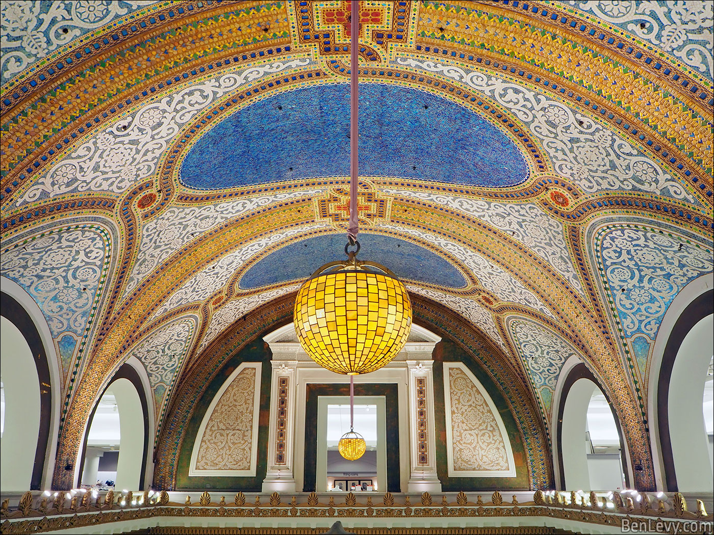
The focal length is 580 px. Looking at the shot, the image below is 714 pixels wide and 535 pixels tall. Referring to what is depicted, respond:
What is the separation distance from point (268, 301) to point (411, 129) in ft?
19.5

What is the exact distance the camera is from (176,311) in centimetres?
855

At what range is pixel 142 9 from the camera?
3.86 meters

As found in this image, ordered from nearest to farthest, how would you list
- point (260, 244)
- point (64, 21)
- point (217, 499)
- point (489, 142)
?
1. point (64, 21)
2. point (489, 142)
3. point (260, 244)
4. point (217, 499)

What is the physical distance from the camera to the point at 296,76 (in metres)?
4.86

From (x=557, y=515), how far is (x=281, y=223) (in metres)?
5.96

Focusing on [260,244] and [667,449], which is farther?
[260,244]

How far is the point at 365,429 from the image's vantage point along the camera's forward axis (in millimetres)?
16125

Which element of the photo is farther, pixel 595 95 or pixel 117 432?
pixel 117 432

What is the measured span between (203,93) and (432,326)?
7.14 meters

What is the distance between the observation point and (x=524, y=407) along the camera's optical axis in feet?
33.9

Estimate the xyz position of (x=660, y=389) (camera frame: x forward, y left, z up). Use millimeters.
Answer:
(6918, -3625, -1452)

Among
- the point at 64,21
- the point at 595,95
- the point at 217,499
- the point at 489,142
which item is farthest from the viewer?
the point at 217,499

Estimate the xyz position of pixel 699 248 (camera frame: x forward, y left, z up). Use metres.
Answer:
(5.29, -3.13, 0.17)

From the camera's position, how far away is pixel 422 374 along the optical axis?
10453 millimetres

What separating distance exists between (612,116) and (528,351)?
5762 millimetres

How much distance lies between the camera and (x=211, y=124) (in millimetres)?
5188

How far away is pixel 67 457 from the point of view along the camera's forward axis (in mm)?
7188

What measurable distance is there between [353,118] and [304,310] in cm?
121

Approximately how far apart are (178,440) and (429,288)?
514cm

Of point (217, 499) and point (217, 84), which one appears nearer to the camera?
point (217, 84)

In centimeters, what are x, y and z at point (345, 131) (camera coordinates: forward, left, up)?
(568, 12, 134)

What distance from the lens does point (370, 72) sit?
15.9 feet
